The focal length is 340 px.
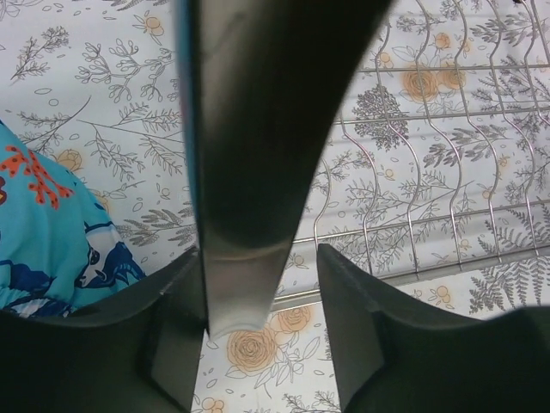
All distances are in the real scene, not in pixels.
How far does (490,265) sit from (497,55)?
0.223m

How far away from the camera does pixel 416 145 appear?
31.8 cm

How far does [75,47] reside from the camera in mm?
261

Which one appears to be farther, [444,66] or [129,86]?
[444,66]

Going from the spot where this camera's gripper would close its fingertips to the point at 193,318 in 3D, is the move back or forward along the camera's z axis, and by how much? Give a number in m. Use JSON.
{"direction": "back", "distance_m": 0.032}

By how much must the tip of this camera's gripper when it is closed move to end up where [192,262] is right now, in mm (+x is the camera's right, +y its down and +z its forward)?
(-25, 0, -33)

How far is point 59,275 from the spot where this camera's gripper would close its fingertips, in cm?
11.5

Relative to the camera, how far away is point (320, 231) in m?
0.286

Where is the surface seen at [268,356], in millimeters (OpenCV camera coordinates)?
(0, 115, 264)

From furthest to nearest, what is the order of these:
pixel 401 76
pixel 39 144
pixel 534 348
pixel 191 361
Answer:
pixel 401 76
pixel 39 144
pixel 191 361
pixel 534 348

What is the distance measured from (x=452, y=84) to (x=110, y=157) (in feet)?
1.079

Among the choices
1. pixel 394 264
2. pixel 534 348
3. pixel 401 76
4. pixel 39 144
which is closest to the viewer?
pixel 534 348

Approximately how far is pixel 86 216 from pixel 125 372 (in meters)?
0.185

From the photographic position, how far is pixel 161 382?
8.3cm

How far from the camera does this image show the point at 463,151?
1.082 feet

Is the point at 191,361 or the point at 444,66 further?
the point at 444,66

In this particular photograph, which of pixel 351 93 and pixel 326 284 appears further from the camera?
pixel 351 93

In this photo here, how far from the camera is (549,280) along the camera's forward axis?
1.092 feet

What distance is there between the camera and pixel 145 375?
2.88 inches

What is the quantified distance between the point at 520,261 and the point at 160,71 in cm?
37.8

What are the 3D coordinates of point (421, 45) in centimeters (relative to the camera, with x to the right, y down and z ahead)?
(15.4, -16.5, 33.5)

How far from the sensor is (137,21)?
275 millimetres

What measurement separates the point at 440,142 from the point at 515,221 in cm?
11.1

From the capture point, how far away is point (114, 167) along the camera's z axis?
257 mm

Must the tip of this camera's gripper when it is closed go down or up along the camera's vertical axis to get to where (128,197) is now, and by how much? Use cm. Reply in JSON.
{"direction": "up", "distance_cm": 2.7}

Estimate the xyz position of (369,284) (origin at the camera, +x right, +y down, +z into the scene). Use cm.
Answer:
(2.9, 2.2, 9.7)

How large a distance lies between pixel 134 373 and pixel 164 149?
0.728ft
